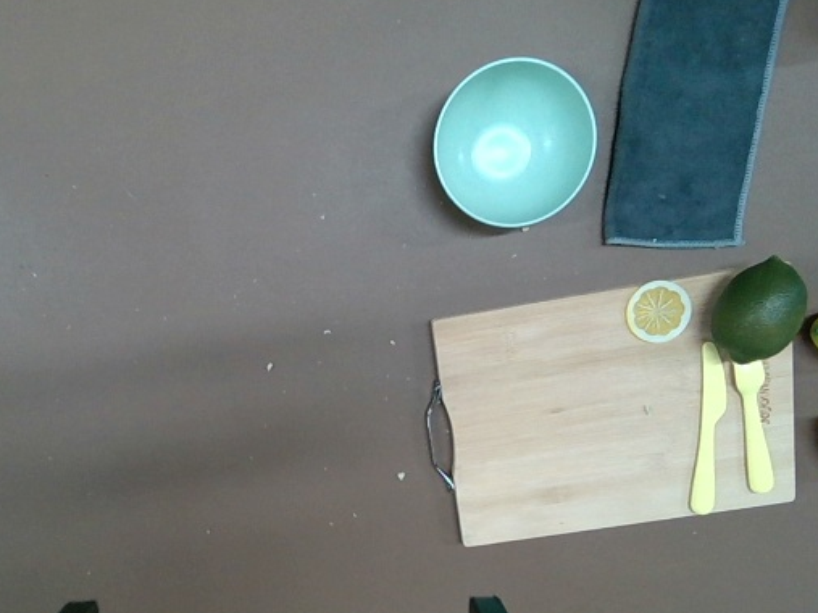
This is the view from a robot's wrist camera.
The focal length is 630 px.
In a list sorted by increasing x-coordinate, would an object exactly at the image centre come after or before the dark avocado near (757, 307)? before
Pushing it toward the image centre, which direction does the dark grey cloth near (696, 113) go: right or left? left
